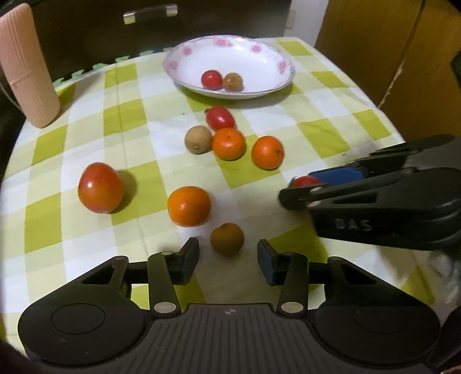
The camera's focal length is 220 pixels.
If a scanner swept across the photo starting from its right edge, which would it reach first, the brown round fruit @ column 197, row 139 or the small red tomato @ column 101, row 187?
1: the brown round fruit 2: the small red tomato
1

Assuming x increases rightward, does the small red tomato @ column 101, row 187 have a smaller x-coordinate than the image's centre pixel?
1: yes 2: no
1

